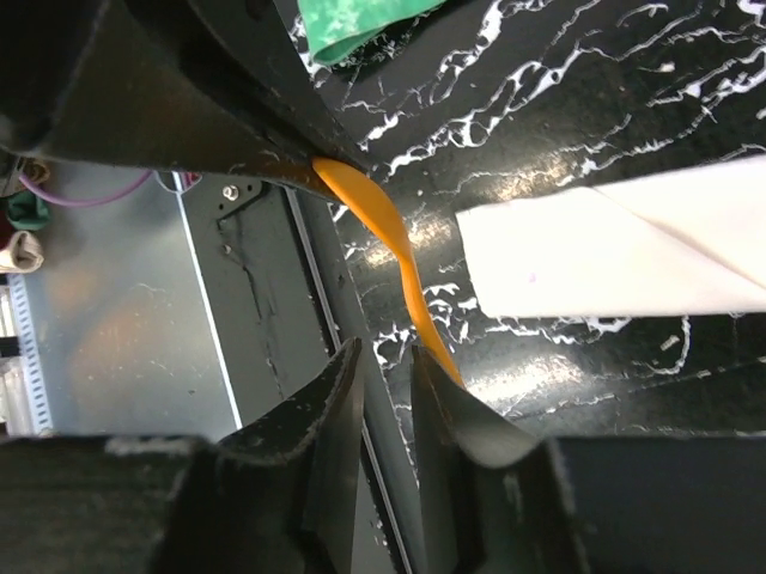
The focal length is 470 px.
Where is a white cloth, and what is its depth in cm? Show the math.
Pixel: (666, 244)
Opposite edges: (611, 184), (618, 315)
Size in pixels = sqrt((618 - 611)**2 + (315 - 184)**2) = 131 px
Real size ~ 7.7 cm
Depth = focal length * real size / size in pixels = 470 * 7.7 / 131 = 27.6 cm
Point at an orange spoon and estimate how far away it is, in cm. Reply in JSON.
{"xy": [350, 184], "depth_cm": 13.3}
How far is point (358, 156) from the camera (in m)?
0.148
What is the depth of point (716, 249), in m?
0.243
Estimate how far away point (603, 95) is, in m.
0.299
